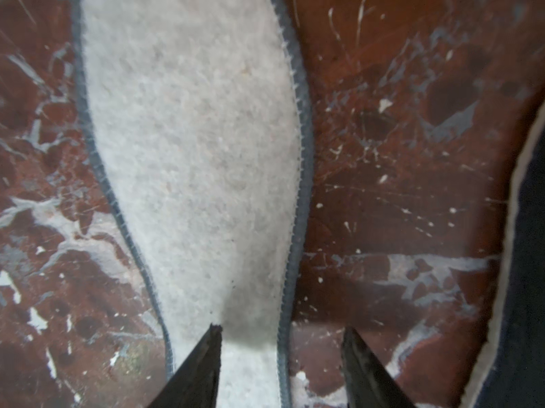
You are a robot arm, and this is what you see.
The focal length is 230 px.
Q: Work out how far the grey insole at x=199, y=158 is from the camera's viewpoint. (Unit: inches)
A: 3.5
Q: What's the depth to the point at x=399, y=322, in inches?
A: 4.0
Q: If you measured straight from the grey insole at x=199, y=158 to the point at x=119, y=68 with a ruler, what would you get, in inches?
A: 1.6
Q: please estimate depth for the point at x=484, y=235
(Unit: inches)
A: 3.5
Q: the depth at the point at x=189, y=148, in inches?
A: 3.5
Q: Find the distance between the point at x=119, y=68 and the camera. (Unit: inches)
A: 3.3
